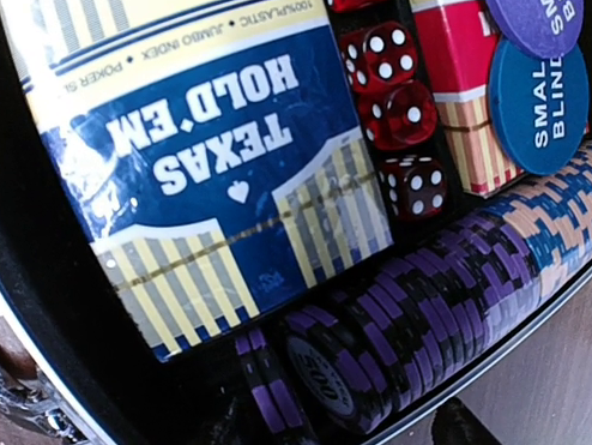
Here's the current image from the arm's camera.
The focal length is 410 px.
pixel (104,80) vs pixel (333,194) closest: pixel (104,80)
measured depth of pixel (236,130): 79 millimetres
pixel (312,385) vs pixel (239,206) farther: pixel (312,385)
pixel (312,385) ↔ pixel (104,80) distance: 89 millimetres
